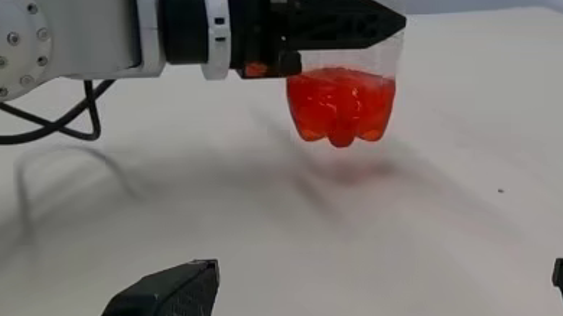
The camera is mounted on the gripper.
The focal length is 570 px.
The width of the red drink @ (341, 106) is 2.5 in.
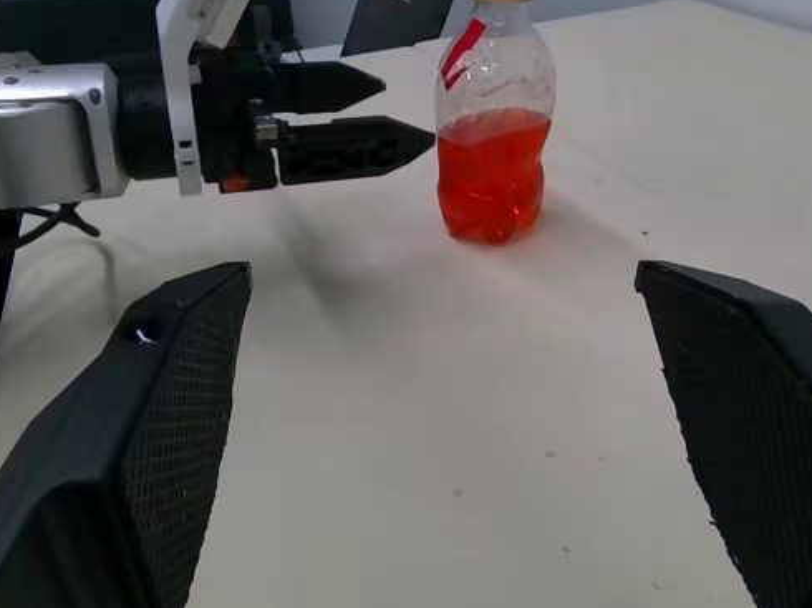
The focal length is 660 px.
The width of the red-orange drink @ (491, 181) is 2.2 in.
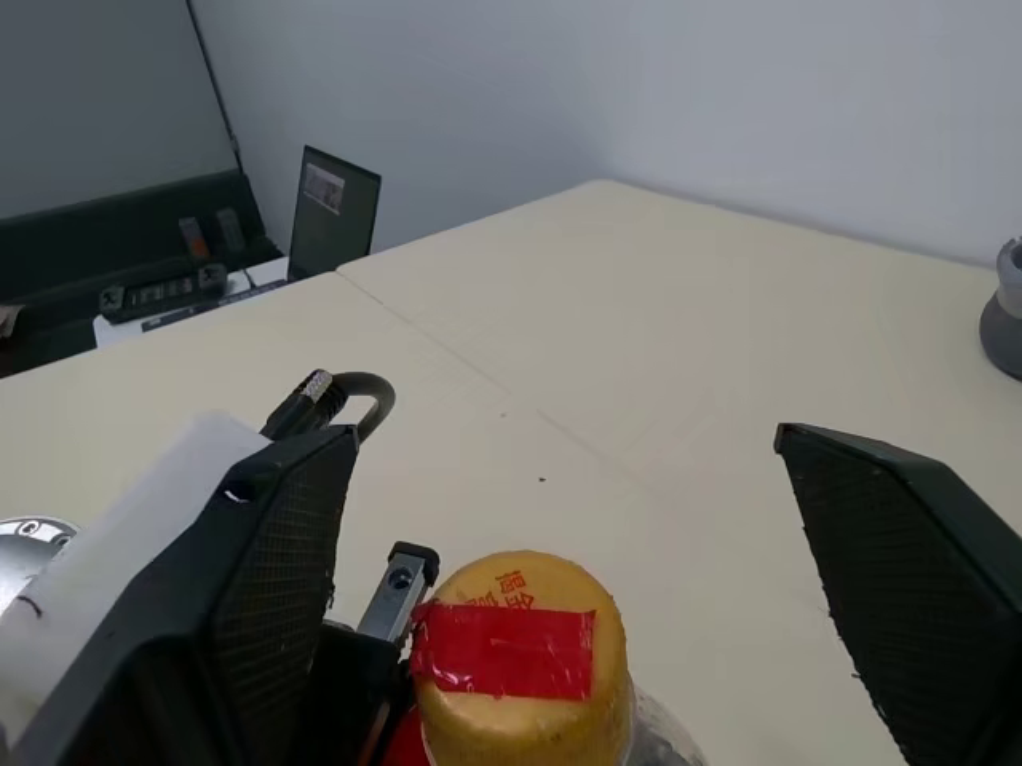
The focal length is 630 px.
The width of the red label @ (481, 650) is 0.5 in.
